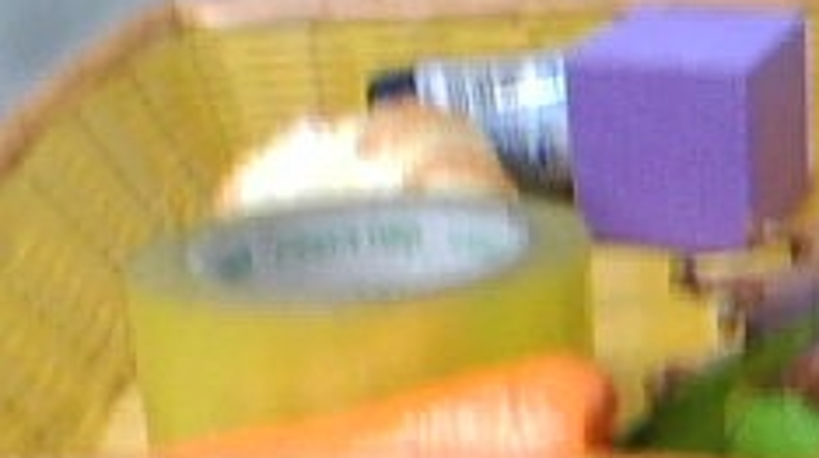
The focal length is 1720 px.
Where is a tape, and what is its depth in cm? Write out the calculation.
Pixel: (327, 305)
Opposite edges: (135, 342), (584, 252)
Span in pixels = √((584 − 135)² + (342 − 252)²) = 458 px
Physical span ≈ 10.4 cm
Depth = focal length × physical span / span in pixels = 1720 × 10.4 / 458 = 39.1 cm
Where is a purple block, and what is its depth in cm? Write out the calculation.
Pixel: (684, 99)
Opposite edges: (568, 129), (806, 129)
Span in pixels = 806 − 568 = 238 px
Physical span ≈ 7.7 cm
Depth = focal length × physical span / span in pixels = 1720 × 7.7 / 238 = 55.6 cm
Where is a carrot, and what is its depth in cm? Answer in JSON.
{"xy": [537, 410], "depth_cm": 34.0}
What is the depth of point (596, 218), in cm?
55.2
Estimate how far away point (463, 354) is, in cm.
36.9
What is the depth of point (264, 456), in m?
0.344
